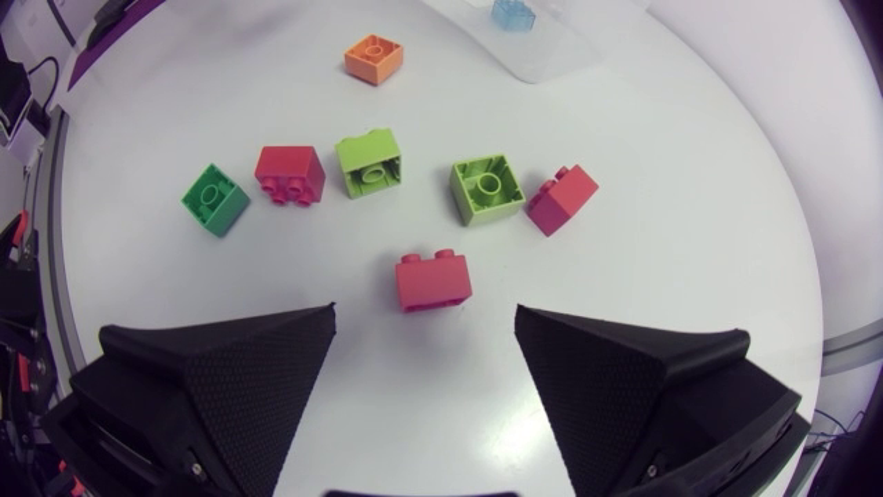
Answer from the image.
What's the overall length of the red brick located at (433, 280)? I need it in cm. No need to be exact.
3 cm
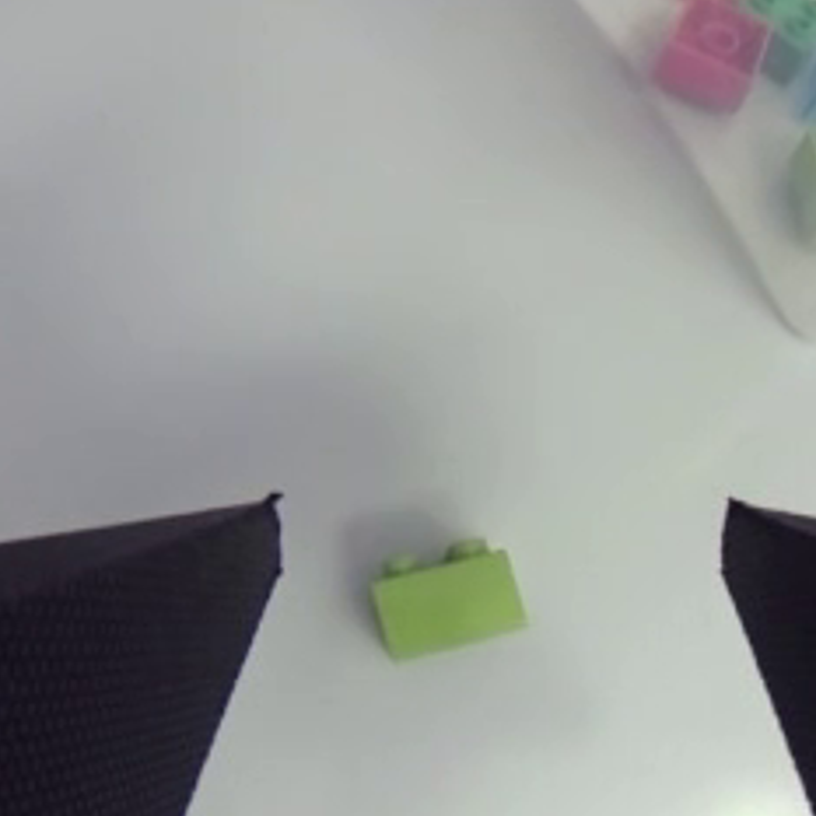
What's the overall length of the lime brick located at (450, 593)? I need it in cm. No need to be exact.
3 cm
